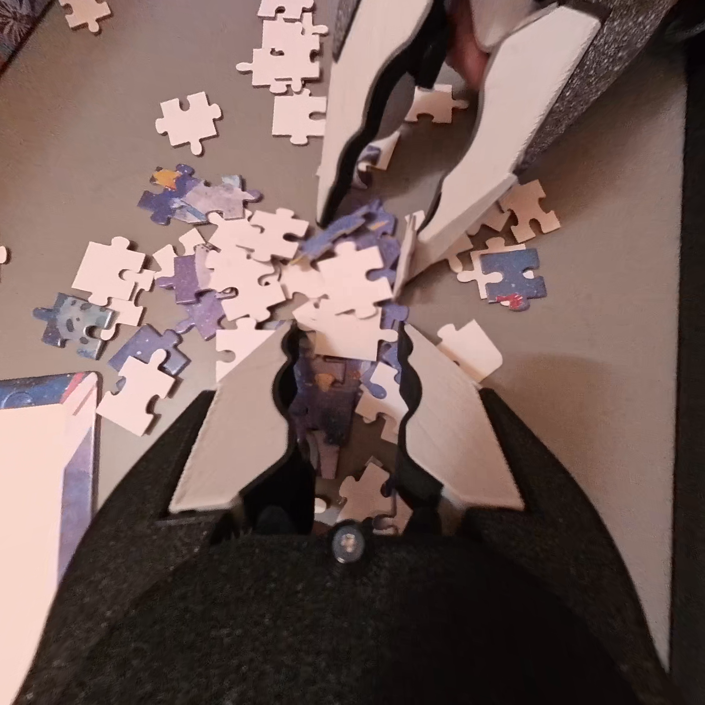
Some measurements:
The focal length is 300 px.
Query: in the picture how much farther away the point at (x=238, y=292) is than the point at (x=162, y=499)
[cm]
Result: 9.6
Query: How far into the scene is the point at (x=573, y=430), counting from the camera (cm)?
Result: 14.6
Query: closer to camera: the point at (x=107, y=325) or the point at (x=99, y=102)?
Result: point at (x=107, y=325)
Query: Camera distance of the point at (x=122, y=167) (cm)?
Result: 17.2
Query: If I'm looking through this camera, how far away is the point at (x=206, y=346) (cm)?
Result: 15.5
